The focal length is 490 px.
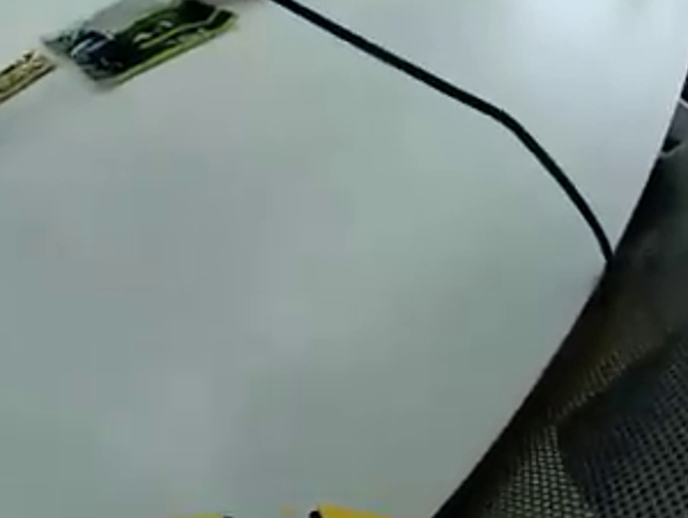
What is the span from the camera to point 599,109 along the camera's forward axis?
10.83 inches

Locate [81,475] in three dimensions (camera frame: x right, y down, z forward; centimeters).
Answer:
(-8.5, 7.2, 13.3)

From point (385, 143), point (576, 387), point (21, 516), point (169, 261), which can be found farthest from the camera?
point (385, 143)

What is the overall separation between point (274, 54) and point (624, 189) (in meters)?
0.227

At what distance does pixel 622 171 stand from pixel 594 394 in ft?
0.454

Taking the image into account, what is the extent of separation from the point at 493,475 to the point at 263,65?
0.261 meters

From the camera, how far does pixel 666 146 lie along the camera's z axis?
26.8cm

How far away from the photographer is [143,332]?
168mm

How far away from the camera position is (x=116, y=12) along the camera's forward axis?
365 mm

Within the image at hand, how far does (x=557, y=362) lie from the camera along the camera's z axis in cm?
16.7

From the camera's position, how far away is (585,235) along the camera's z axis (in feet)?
0.674

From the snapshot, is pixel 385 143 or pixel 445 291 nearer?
pixel 445 291

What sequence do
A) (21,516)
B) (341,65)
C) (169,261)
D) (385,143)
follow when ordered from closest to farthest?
1. (21,516)
2. (169,261)
3. (385,143)
4. (341,65)

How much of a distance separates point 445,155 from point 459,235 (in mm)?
53

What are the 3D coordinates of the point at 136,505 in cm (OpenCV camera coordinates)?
(-6.3, 7.8, 12.9)

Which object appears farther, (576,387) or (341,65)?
(341,65)

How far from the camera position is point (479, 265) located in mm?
192

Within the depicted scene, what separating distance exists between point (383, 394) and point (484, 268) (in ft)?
0.227

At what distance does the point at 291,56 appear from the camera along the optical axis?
0.296 meters

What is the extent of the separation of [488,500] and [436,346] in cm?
5.7

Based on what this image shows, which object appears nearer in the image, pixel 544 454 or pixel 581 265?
pixel 544 454

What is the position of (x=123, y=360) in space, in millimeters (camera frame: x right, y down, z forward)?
(-80, 37, 161)

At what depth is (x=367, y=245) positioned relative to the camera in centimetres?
19.7
